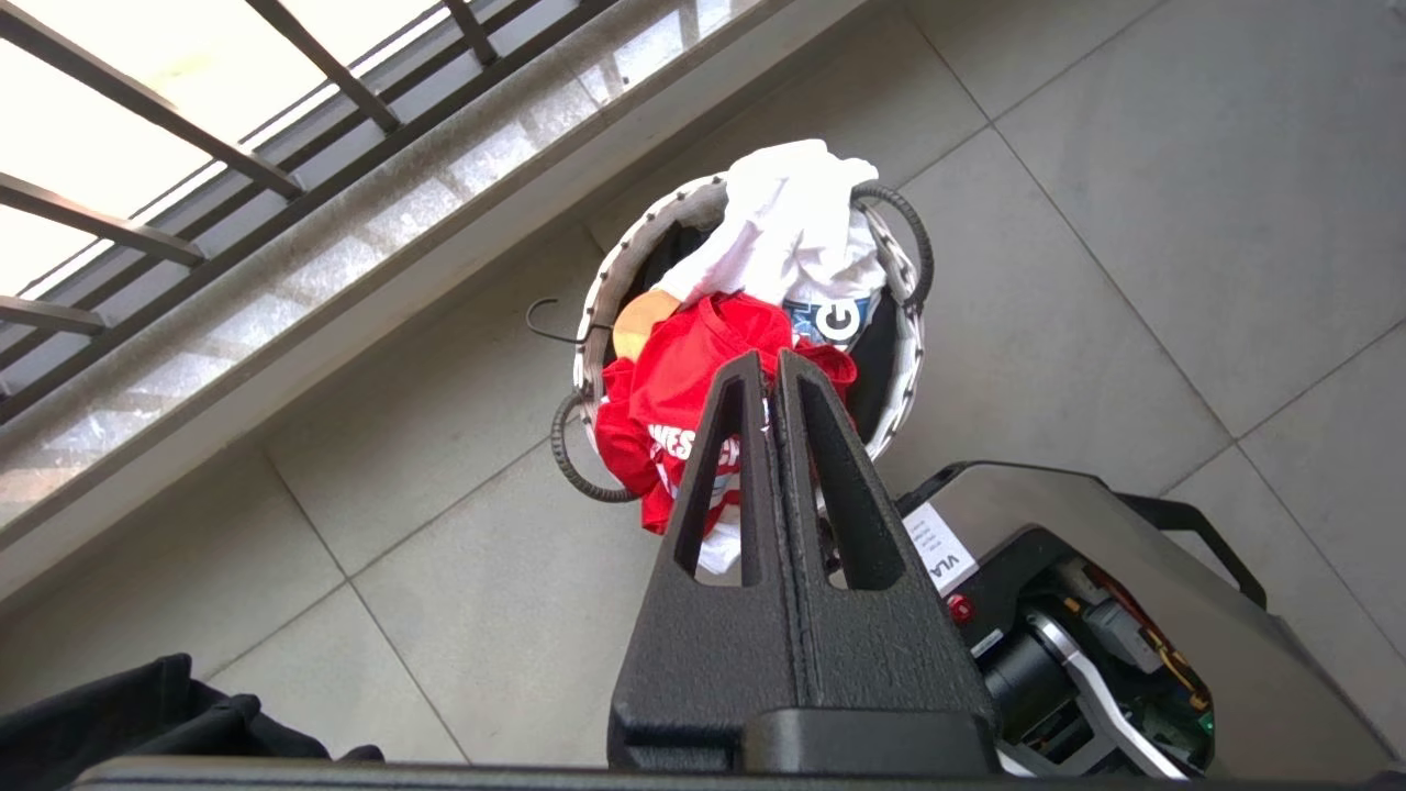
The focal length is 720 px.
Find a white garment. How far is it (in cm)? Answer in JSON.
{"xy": [788, 251], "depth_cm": 75.2}
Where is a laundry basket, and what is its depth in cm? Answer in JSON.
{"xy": [690, 207], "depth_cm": 79.8}
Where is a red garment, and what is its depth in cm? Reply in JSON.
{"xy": [729, 325], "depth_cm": 73.2}
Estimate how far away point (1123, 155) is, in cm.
111.5
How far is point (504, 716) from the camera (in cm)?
114.1
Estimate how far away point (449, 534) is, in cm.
113.6
